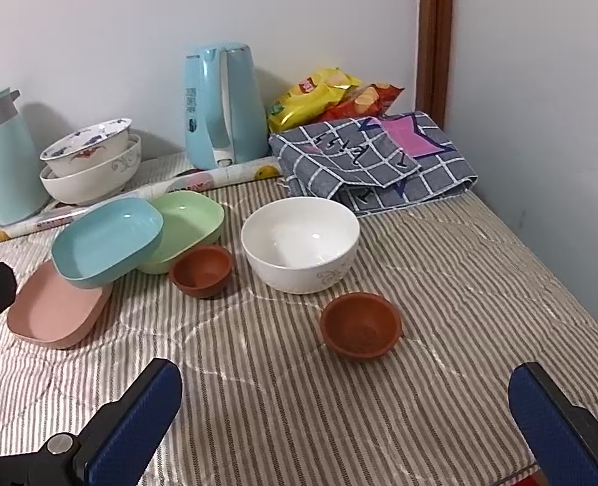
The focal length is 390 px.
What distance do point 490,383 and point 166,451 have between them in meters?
0.286

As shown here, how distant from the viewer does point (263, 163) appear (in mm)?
592

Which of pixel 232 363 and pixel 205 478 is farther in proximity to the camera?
pixel 232 363

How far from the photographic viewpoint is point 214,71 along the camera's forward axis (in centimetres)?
49.9

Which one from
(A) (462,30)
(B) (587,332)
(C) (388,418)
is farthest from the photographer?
(A) (462,30)

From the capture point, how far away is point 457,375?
0.308 metres

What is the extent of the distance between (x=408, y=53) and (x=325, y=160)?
1.347 ft

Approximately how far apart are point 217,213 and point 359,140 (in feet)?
0.792

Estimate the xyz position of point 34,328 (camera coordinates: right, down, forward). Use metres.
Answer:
(-0.328, 0.099, 0.381)

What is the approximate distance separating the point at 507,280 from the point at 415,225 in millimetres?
144

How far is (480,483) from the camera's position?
226 millimetres

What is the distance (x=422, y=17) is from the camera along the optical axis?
0.674m

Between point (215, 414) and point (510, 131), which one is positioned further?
point (510, 131)

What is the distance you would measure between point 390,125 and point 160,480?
561 millimetres

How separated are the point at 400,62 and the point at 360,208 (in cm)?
43.4

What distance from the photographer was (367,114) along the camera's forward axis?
59.4 cm

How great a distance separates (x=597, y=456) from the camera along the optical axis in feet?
0.175

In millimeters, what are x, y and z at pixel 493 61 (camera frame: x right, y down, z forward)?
(333, -326, 562)

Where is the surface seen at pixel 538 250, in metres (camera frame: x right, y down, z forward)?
(0.403, 0.011, 0.560)

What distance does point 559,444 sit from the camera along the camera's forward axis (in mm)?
67

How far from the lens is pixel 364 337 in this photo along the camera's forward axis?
343 mm

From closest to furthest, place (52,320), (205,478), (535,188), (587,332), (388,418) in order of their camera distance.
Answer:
(205,478) → (388,418) → (587,332) → (52,320) → (535,188)
